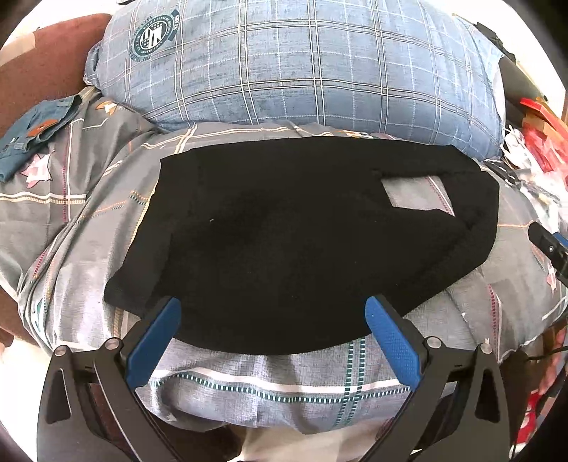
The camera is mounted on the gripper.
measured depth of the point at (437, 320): 166 mm
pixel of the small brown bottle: Can't see any small brown bottle
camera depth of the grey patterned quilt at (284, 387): 146 mm
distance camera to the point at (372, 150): 309 mm
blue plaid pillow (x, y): (302, 71)
